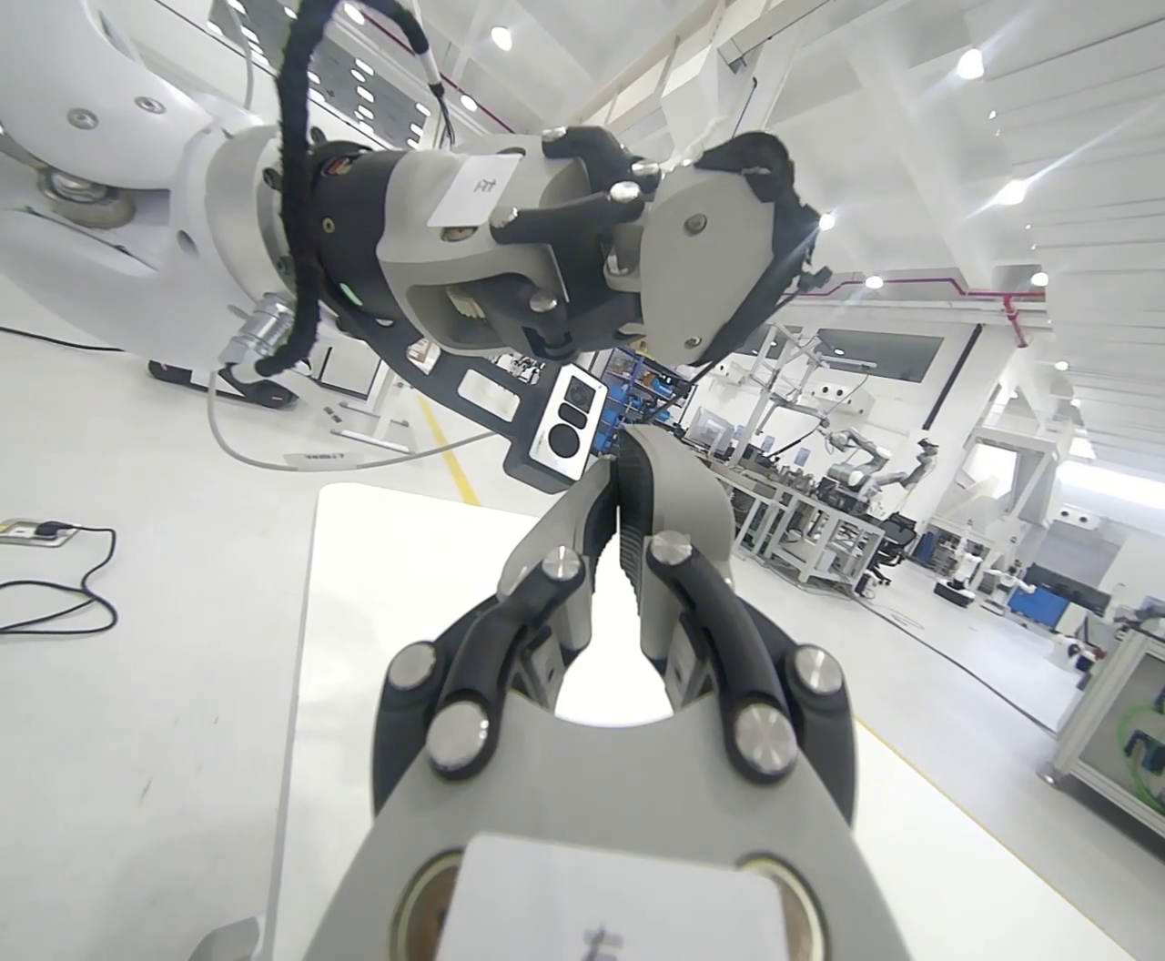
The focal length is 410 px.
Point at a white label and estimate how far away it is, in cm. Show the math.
Pixel: (523, 899)
Edge pixels: (453, 897), (778, 897)
Span in pixels = 778 - 453 = 325 px
Physical span ≈ 3.5 cm
Distance from the camera = focal length · physical span / span in pixels = 410 · 3.5 / 325 = 4.4 cm
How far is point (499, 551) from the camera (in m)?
0.533
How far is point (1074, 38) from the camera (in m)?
2.685
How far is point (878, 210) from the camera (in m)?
5.088
